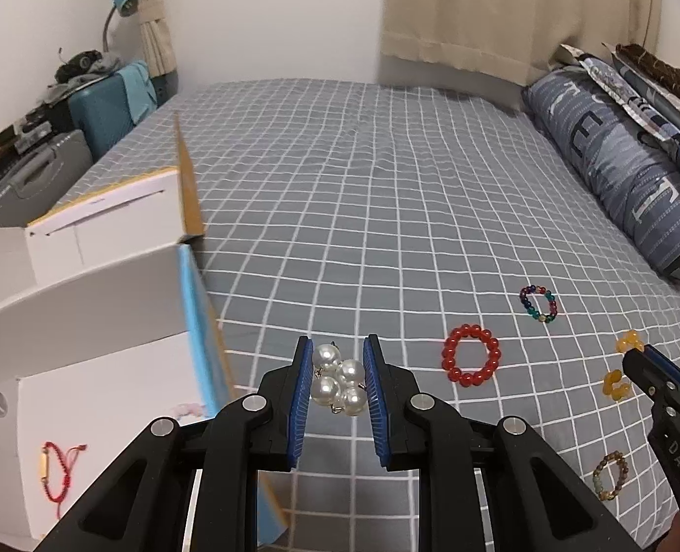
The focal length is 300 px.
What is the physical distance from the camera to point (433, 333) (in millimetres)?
318

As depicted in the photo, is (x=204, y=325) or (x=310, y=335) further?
(x=310, y=335)

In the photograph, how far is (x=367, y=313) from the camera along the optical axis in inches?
13.28

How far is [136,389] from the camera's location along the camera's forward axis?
0.810 feet

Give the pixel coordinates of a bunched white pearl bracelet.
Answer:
(339, 379)

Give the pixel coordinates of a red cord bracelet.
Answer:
(58,468)

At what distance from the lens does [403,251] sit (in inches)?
16.45

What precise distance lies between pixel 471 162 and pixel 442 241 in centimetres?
37.0

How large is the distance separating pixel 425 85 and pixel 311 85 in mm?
424

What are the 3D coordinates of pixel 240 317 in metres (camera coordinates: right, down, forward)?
(-0.110, 0.046, 0.322)

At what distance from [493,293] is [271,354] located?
11.28 inches

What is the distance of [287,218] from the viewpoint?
46.2 centimetres

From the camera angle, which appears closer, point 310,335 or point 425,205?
point 310,335

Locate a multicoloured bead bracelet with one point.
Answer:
(540,303)

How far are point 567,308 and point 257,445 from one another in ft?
1.47

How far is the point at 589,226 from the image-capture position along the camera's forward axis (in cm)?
51.4

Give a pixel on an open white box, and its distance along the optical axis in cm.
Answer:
(108, 385), 24.2 cm

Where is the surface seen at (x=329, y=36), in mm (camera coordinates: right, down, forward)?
(-34, -858, 833)

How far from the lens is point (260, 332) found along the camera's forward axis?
1.021 ft

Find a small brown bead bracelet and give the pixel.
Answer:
(611, 476)

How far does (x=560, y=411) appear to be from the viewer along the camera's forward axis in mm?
244

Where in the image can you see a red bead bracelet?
[471, 361]

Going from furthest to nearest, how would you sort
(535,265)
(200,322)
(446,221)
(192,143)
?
(192,143) > (446,221) > (535,265) > (200,322)
